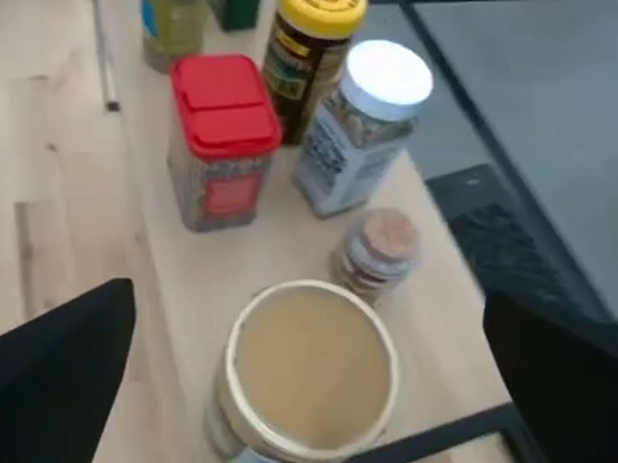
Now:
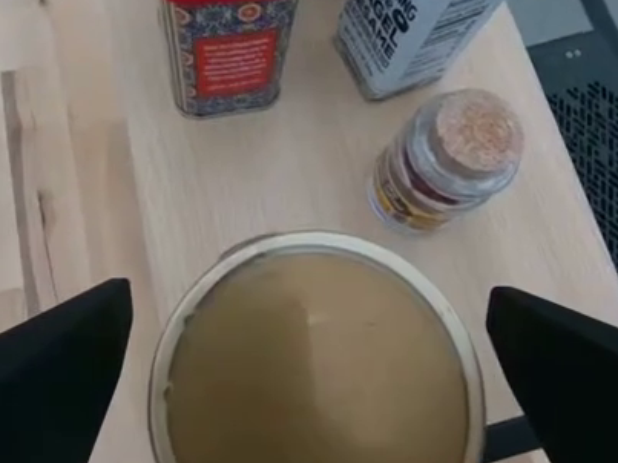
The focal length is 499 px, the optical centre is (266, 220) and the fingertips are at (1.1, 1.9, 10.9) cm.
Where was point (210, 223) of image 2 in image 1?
[214, 308]
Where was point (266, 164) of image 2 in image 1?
[249, 264]
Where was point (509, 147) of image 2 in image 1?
[413, 241]
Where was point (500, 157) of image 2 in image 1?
[408, 247]
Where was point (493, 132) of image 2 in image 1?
[401, 232]
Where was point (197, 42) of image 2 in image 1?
[209, 182]
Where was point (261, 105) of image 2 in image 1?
[244, 222]
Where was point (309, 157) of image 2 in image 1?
[279, 257]
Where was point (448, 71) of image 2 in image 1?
[371, 196]
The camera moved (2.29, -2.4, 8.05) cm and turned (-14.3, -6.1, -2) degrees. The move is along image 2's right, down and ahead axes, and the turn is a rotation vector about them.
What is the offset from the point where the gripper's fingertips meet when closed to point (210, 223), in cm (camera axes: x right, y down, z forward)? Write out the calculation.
Match in image 1: (214, 308)
Lens distortion: small
Corrected for the turn = (214, 308) rotated by (14.3, 6.1, 2) degrees = (267, 181)
Parallax in x = 267 − 210 = 57 px
Pixels from centre = 267 − 266 = 1 px
Depth = (focal length × move right − pixels from centre × move ahead) ÷ parallax = (499 × 2.29 − 1 × 8.05) ÷ 57 = (1142.71 − 8.05) ÷ 57 = 1134.66 ÷ 57 = 19.9 cm
Right of the camera = (x − centre x) × depth ÷ focal length = (210 − 266) × 19.9 ÷ 499 = -2.2 cm
Down from the camera = (y − centre y) × depth ÷ focal length = (223 − 220) × 19.9 ÷ 499 = 0.1 cm
From the fingertips = (right, down, depth) − fingertips = (-2.2, 0.1, 19.9) − (1.1, 1.9, 10.9) = (-3.3, -1.8, 9.0) cm
Between the fingers? no
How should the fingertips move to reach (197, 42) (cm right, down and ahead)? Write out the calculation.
Match in image 1: (209, 182)
Lens distortion: small
Corrected for the turn = (209, 182) rotated by (14.3, 6.1, 2) degrees = (265, 51)
Parallax in x = 265 − 197 = 68 px
Pixels from centre = 265 − 266 = -1 px
Depth = (focal length × move right − pixels from centre × move ahead) ÷ parallax = (499 × 2.29 − (-1) × 8.05) ÷ 68 = (1142.71 − (-8.05)) ÷ 68 = 1150.76 ÷ 68 = 16.9 cm
Right of the camera = (x − centre x) × depth ÷ focal length = (197 − 266) × 16.9 ÷ 499 = -2.3 cm
Down from the camera = (y − centre y) × depth ÷ focal length = (42 − 220) × 16.9 ÷ 499 = -6.0 cm
From the fingertips = (right, down, depth) − fingertips = (-2.3, -6.0, 16.9) − (1.1, 1.9, 10.9) = (-3.4, -7.9, 6.0) cm
Between the fingers? no
